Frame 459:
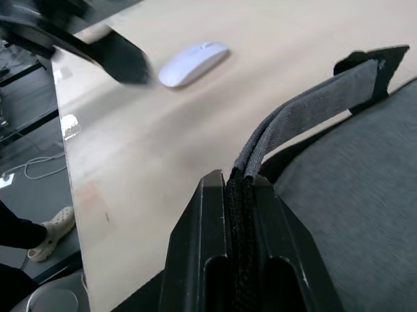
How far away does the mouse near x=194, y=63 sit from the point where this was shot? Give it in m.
approximately 0.352 meters
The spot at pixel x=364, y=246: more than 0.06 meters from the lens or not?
yep
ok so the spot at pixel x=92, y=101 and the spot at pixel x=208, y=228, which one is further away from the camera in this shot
the spot at pixel x=92, y=101
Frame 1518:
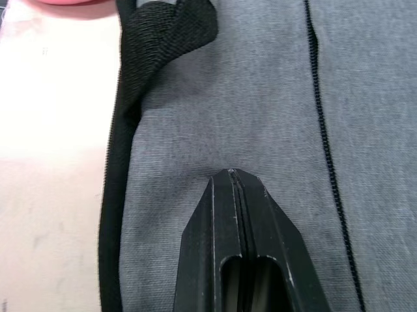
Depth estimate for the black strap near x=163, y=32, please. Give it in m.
approximately 0.090 meters
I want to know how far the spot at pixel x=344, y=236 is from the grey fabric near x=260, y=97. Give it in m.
approximately 0.061 meters
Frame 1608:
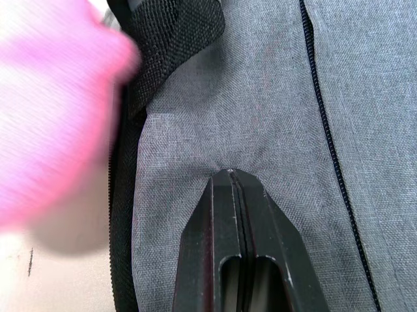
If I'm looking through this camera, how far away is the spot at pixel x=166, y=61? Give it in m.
approximately 0.092 meters
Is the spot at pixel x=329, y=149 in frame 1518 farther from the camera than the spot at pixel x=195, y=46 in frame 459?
nope
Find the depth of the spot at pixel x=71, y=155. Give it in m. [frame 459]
approximately 0.318 meters
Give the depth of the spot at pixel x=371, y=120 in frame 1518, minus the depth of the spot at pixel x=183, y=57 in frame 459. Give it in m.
-0.265 meters
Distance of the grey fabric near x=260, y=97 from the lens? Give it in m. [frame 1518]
approximately 0.105 meters
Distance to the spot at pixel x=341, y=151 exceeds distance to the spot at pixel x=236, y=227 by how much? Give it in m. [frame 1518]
approximately 0.033 meters
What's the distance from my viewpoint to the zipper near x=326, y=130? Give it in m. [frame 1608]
approximately 0.098 meters
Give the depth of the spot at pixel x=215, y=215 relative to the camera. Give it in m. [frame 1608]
approximately 0.068 meters
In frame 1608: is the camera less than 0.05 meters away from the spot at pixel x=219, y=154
nope
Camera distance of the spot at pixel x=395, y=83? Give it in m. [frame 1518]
approximately 0.103 meters
